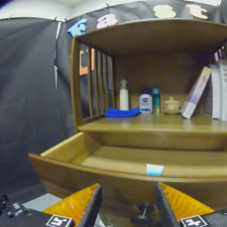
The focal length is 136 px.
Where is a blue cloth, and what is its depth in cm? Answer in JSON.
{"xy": [122, 112], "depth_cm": 58.9}
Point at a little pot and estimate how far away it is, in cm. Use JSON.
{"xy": [171, 105], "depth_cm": 57.2}
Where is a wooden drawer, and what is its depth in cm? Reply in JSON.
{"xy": [68, 176], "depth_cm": 18.7}
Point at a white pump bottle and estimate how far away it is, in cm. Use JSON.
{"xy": [124, 96], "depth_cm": 65.3}
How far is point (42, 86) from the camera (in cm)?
89.4
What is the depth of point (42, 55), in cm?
82.0
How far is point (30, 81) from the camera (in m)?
0.78
